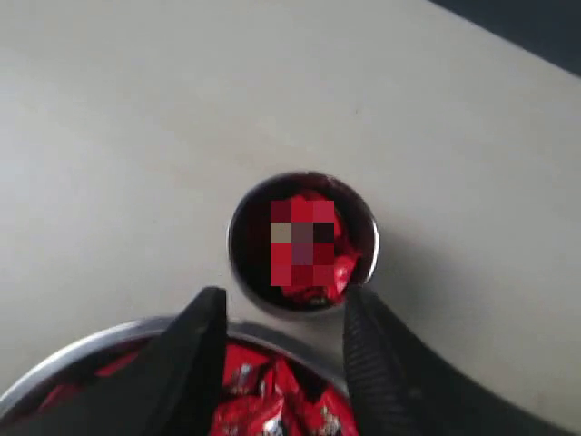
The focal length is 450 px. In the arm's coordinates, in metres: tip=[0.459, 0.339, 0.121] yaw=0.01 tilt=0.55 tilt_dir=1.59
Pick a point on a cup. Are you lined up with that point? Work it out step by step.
Cup: pixel (239, 264)
Going straight down, the gripper lands at: (284, 305)
Gap right in the image ≈ -0.020 m
Gap up in the image ≈ 0.017 m
Image right, in the arm's axes = (cos(yaw), sin(yaw)) = (cos(0.01), sin(0.01)) = (1.000, 0.010)
Image up, in the arm's axes = (-sin(yaw), cos(yaw)) = (-0.010, 1.000)
Move = gap right · image right + gap up · image up = -0.020 · (1.000, 0.010) + 0.017 · (-0.010, 1.000) = (-0.020, 0.017) m
Target = tip + move = (0.459, 0.339) + (-0.020, 0.017) = (0.439, 0.356) m
Distance to move = √((-0.020)² + 0.017²) = 0.026 m
Lined up (within 0.02 m)? 0.026 ≥ 0.02, so no
